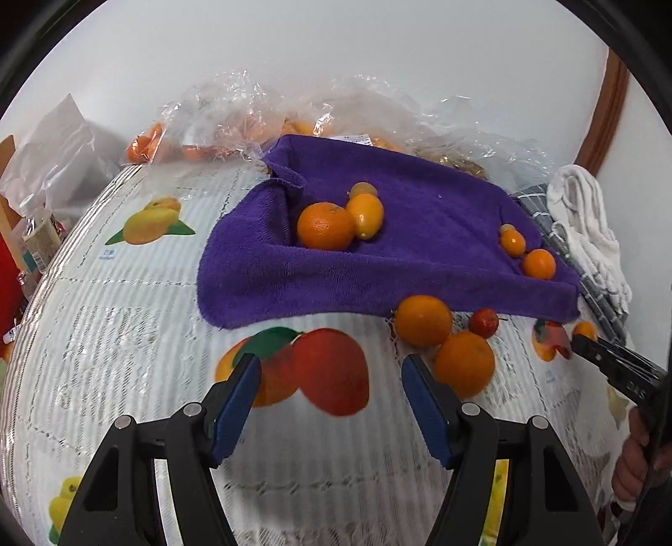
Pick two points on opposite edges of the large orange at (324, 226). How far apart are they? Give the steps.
Real size ~ 4.0 cm
Opposite edges: (297, 226), (355, 226)
Size in pixels = 355 - 297 = 58 px
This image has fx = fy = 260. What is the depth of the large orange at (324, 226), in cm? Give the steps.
Distance = focal length * real size / size in pixels = 260 * 4.0 / 58 = 17.9 cm
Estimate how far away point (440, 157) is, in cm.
33.4
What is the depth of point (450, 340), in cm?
13.4
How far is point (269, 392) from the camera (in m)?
0.12
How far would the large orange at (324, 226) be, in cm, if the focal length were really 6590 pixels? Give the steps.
Distance = focal length * real size / size in pixels = 6590 * 4.0 / 58 = 454.5 cm
